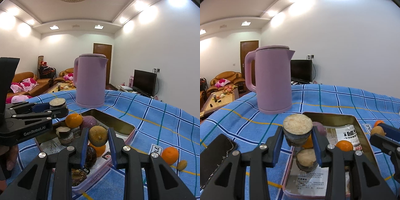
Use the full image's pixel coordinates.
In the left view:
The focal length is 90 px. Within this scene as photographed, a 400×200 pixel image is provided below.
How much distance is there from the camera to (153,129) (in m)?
0.275

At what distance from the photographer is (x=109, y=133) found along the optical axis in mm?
105

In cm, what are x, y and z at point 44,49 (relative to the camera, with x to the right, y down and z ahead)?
(-260.9, -248.6, 348.5)

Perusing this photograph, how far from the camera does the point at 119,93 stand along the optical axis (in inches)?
18.74

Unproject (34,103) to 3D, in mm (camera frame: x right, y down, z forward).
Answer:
(-139, 5, 168)

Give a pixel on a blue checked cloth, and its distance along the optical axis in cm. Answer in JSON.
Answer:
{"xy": [173, 123], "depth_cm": 28.5}

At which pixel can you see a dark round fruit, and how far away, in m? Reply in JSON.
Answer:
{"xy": [90, 155], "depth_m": 0.143}

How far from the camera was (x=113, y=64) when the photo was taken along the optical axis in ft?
13.427

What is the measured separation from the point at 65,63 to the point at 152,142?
4.490m

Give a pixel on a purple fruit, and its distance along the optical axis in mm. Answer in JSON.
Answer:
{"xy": [89, 121], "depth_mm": 228}

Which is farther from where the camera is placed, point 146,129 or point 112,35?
point 112,35

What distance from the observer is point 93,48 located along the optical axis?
13.043ft

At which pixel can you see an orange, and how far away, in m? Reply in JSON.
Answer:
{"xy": [169, 155], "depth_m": 0.139}

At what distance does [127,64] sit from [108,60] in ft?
5.480

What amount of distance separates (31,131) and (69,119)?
0.124m

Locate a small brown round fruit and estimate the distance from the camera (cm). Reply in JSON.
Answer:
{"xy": [97, 136], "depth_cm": 10.7}

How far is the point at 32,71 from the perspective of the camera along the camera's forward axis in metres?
3.208

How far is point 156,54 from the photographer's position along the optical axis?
153.6cm

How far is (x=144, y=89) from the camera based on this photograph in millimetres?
1861

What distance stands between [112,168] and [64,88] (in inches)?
76.88

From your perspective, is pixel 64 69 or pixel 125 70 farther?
pixel 64 69

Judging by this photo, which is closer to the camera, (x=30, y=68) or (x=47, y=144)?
(x=47, y=144)
